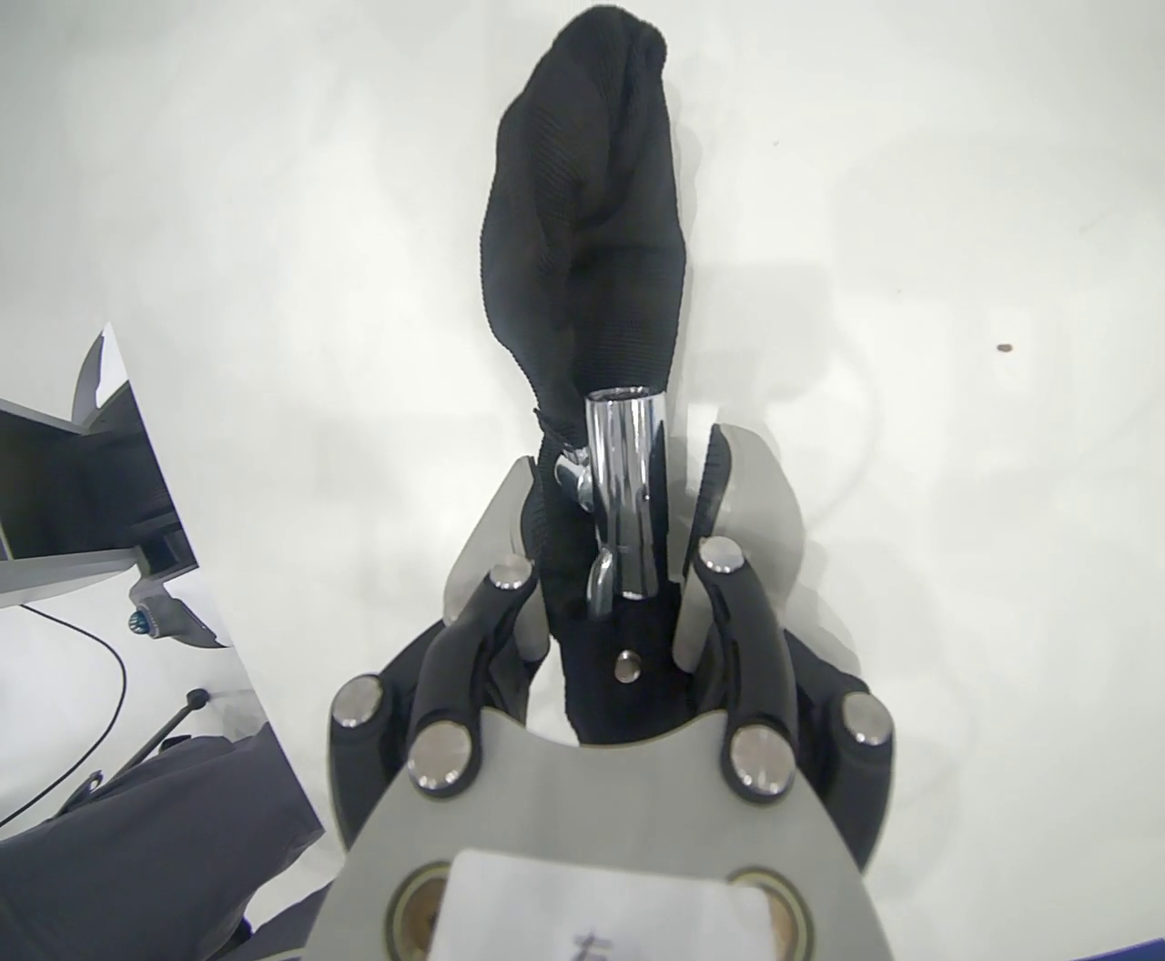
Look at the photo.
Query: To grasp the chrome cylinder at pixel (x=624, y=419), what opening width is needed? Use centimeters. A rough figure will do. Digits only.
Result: 2
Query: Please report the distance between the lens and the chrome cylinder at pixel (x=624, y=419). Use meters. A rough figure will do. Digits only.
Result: 0.10
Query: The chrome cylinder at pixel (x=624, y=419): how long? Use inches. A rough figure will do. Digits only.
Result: 2
